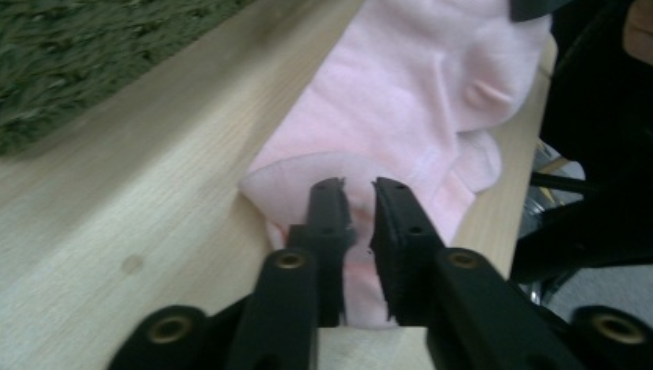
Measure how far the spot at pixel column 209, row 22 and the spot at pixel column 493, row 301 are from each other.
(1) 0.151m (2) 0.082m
1

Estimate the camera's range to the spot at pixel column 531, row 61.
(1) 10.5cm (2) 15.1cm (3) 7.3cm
2

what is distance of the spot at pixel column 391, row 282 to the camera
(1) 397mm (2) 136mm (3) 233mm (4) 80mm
4

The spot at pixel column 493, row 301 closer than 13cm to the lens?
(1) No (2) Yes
2

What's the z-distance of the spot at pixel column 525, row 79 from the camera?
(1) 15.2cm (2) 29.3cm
1

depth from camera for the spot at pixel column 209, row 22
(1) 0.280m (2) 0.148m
2

